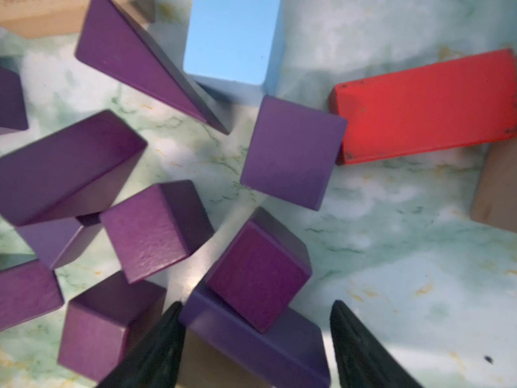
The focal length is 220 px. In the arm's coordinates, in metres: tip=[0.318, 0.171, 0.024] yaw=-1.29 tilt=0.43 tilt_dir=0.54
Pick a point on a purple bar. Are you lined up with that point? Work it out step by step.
Purple bar: at (265, 346)
Spot straight below the gripper: (253, 313)
Offset right in the image ≈ 0.006 m
Offset up in the image ≈ -0.004 m
Image right, in the arm's axes = (cos(yaw), sin(yaw)) = (cos(-1.29), sin(-1.29)) = (0.277, -0.961)
Image up, in the arm's axes = (-sin(yaw), cos(yaw)) = (0.961, 0.277)
Move = offset right × image right + offset up × image up = 0.006 × (0.277, -0.961) + (-0.004) × (0.961, 0.277) = (-0.002, -0.007) m
Target = tip + move = (0.318, 0.171) + (-0.002, -0.007) = (0.316, 0.164) m
Distance to move = √((-0.002)² + (-0.007)²) = 0.007 m
Lined up (within 0.02 m)? 0.007 < 0.02, so yes
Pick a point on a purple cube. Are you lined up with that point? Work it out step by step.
Purple cube: at (258, 275)
Spot straight below the gripper: (253, 313)
Offset right in the image ≈ 0.003 m
Offset up in the image ≈ 0.021 m
Image right, in the arm's axes = (cos(yaw), sin(yaw)) = (cos(-1.29), sin(-1.29)) = (0.277, -0.961)
Image up, in the arm's axes = (-sin(yaw), cos(yaw)) = (0.961, 0.277)
Move = offset right × image right + offset up × image up = 0.003 × (0.277, -0.961) + 0.021 × (0.961, 0.277) = (0.021, 0.003) m
Target = tip + move = (0.318, 0.171) + (0.021, 0.003) = (0.339, 0.174) m
Distance to move = √(0.021² + 0.003²) = 0.021 m
Lined up (within 0.02 m)? 0.021 ≥ 0.02, so no
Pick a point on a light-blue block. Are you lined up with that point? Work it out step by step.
Light-blue block: at (232, 40)
Spot straight below the gripper: (253, 313)
Offset right in the image ≈ -0.007 m
Offset up in the image ≈ 0.100 m
Image right, in the arm's axes = (cos(yaw), sin(yaw)) = (cos(-1.29), sin(-1.29)) = (0.277, -0.961)
Image up, in the arm's axes = (-sin(yaw), cos(yaw)) = (0.961, 0.277)
Move = offset right × image right + offset up × image up = -0.007 × (0.277, -0.961) + 0.100 × (0.961, 0.277) = (0.094, 0.034) m
Target = tip + move = (0.318, 0.171) + (0.094, 0.034) = (0.412, 0.205) m
Distance to move = √(0.094² + 0.034²) = 0.100 m
Lined up (within 0.02 m)? 0.100 ≥ 0.02, so no
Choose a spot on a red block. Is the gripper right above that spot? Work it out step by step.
Red block: at (426, 107)
Spot straight below the gripper: (253, 313)
Offset right in the image ≈ 0.066 m
Offset up in the image ≈ 0.081 m
Image right, in the arm's axes = (cos(yaw), sin(yaw)) = (cos(-1.29), sin(-1.29)) = (0.277, -0.961)
Image up, in the arm's axes = (-sin(yaw), cos(yaw)) = (0.961, 0.277)
Move = offset right × image right + offset up × image up = 0.066 × (0.277, -0.961) + 0.081 × (0.961, 0.277) = (0.096, -0.041) m
Target = tip + move = (0.318, 0.171) + (0.096, -0.041) = (0.414, 0.130) m
Distance to move = √(0.096² + (-0.041)²) = 0.104 m
Lined up (within 0.02 m)? 0.104 ≥ 0.02, so no
